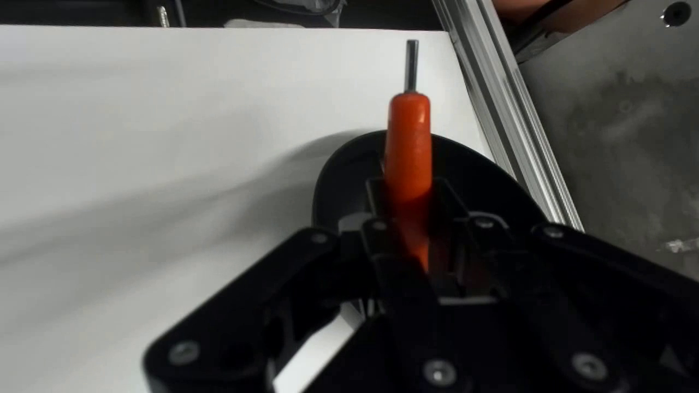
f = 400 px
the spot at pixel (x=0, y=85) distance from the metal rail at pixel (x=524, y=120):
44.8 centimetres
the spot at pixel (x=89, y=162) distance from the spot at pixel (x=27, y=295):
8.0 centimetres
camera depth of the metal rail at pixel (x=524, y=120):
44.5 centimetres
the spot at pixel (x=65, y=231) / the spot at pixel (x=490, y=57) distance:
40.3 centimetres
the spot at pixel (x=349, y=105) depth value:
33.4 centimetres
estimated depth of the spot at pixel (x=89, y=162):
24.1 centimetres
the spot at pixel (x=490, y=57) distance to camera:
42.4 centimetres
